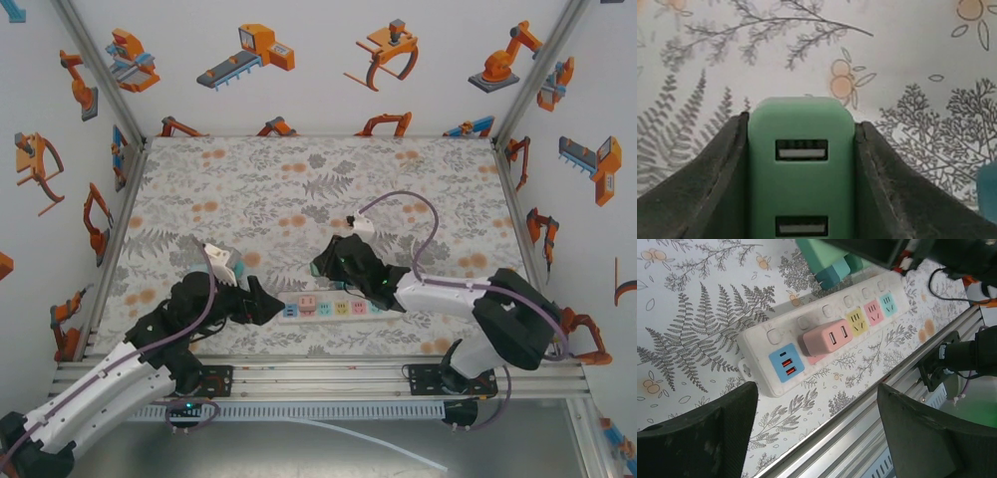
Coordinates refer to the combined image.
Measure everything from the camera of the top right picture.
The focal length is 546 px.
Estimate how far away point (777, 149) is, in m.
0.128
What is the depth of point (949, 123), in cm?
20.3
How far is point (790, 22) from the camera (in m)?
0.243
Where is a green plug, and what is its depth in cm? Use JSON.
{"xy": [801, 204], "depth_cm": 12.1}
